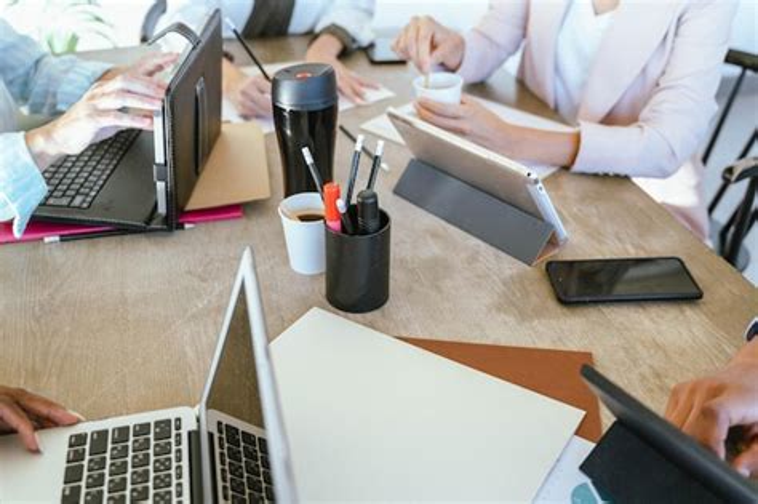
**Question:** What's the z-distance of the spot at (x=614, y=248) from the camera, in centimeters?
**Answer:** 106.4 centimeters from the camera.

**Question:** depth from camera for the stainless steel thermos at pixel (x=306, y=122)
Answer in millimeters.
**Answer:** Depth: 1047 millimeters.

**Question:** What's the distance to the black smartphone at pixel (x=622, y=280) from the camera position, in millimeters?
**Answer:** That's 1003 millimeters.

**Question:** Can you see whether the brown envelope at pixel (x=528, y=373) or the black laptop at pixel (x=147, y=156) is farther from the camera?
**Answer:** Farther: the black laptop

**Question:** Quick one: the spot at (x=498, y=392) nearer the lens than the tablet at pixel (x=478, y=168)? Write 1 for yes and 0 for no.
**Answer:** 1

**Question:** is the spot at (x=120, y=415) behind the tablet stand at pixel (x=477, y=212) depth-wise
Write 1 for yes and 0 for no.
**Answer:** 0

